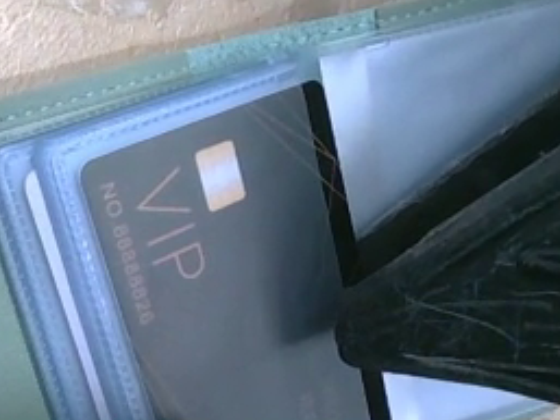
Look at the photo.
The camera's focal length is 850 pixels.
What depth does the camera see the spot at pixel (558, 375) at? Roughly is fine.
14 centimetres
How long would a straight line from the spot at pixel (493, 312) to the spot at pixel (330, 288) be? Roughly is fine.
4 centimetres
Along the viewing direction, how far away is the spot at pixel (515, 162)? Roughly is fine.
17 centimetres
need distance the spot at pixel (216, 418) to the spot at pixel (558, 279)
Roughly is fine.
6 centimetres
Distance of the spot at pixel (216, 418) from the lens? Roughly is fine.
15 centimetres
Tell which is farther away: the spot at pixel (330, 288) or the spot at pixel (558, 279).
The spot at pixel (330, 288)
